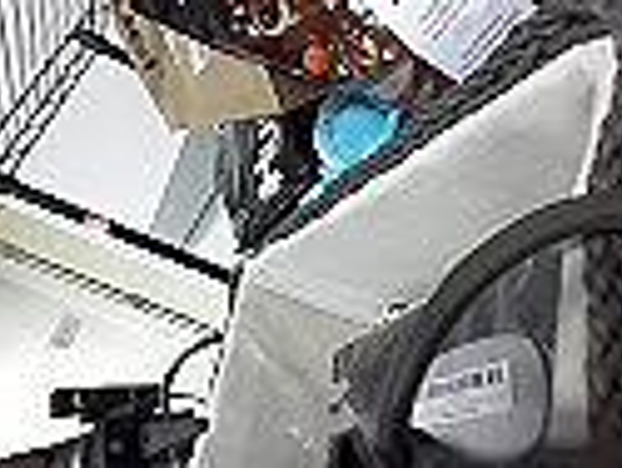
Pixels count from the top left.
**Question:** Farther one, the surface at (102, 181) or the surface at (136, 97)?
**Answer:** the surface at (102, 181)

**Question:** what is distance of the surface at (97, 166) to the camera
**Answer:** approx. 115.4 centimetres

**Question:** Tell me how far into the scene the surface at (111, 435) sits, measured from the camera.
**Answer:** approx. 37.8 centimetres

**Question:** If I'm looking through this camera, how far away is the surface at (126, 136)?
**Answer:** approx. 102.8 centimetres

